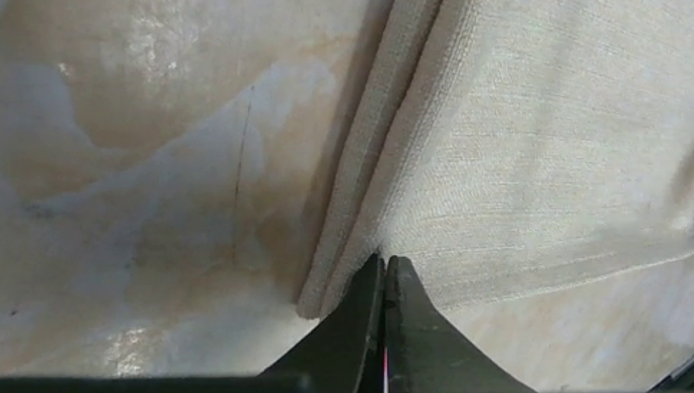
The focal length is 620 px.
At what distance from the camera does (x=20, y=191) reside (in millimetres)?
94

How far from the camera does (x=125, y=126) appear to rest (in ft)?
0.33

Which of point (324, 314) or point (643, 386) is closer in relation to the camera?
point (324, 314)

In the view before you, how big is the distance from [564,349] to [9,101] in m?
0.26

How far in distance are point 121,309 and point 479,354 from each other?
6.6cm

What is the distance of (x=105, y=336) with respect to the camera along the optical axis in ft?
0.38

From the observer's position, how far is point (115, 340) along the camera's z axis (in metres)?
0.12

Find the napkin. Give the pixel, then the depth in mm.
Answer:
[572,65], 169 mm

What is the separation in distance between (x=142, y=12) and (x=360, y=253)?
0.236 feet

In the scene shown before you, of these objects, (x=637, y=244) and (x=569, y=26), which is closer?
(x=569, y=26)

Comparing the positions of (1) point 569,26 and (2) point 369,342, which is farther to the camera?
(1) point 569,26

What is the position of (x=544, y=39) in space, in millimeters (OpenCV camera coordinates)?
(51, -40, 155)

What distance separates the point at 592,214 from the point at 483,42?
110mm

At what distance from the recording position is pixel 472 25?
13.0 centimetres

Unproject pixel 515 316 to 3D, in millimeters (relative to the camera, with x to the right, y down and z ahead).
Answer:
(64, 45, 231)

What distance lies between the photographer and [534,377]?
0.901 feet

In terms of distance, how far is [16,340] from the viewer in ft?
0.34

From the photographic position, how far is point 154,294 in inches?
4.65
